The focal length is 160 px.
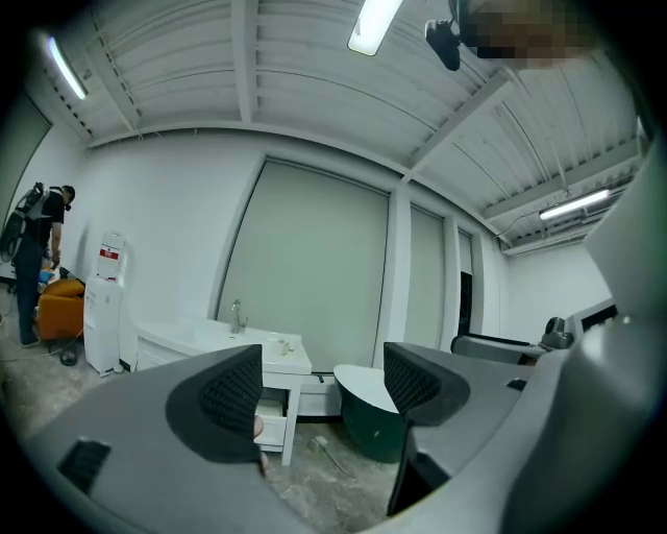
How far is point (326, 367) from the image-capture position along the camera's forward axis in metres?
1.339

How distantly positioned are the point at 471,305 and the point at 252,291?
3.198 meters

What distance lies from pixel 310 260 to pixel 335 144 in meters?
1.248

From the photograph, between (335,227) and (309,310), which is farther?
(335,227)

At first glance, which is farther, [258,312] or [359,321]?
[359,321]

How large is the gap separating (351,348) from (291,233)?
127.2 cm

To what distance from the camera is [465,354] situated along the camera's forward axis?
0.122 meters

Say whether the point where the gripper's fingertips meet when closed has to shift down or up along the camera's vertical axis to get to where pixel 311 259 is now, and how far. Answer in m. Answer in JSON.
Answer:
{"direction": "up", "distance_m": 0.127}

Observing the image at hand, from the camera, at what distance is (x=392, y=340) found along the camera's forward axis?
139.1cm

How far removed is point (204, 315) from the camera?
100.5 centimetres

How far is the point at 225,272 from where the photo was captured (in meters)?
1.239

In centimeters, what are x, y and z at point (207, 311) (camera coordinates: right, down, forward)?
(-96.5, 34.8, 102.1)

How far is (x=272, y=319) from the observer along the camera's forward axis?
50.81 inches

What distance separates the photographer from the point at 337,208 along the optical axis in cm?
163.8

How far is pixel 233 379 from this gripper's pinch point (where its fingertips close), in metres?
0.075

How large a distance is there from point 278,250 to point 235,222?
0.474m

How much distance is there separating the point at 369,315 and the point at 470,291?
81.63 inches

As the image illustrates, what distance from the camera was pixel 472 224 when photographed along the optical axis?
2.090 meters

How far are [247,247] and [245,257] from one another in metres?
0.089

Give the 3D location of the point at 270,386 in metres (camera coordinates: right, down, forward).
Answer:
(-0.310, 0.609, 0.657)

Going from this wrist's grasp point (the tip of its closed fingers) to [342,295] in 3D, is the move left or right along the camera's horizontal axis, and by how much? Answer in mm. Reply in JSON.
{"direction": "right", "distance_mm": 97}

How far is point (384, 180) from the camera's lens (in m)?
1.683

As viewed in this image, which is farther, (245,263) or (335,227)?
(335,227)

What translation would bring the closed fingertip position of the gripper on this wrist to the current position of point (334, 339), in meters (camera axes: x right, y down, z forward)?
(0.016, 0.632, 1.295)

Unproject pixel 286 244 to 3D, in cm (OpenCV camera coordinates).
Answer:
(-42.4, -21.0, 143.0)
